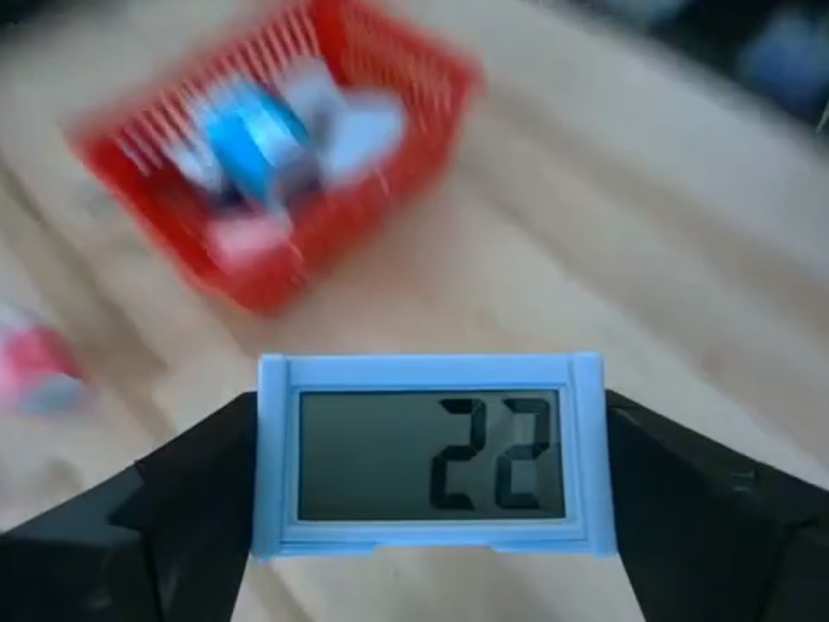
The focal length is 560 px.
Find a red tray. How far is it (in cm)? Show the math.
Position in the image: (375, 50)
Edge pixels: (223, 43), (376, 231)
Size in the image = √((376 − 223)² + (231 − 43)²) = 242 px
True size ≈ 11.5 cm
Depth = focal length × true size / size in the image = 560 × 11.5 / 242 = 26.6 cm
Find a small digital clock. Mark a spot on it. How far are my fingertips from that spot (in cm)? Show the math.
Where the fingertips would meet: pixel (429, 414), depth ≈ 11.0 cm
Small digital clock: pixel (429, 450), depth ≈ 9.5 cm
Forward = object depth − fingertip depth = 9.5 − 11.0 = -1.5 cm
Right of the fingertips ≈ -0.1 cm
Down from the fingertips ≈ 0.4 cm
Total distance = √(forward² + right² + down²) = √((-1.5)² + (-0.1)² + 0.4²) = 1.6 cm
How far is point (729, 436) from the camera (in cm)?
21.5
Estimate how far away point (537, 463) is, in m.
0.093
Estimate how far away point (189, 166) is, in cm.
25.8
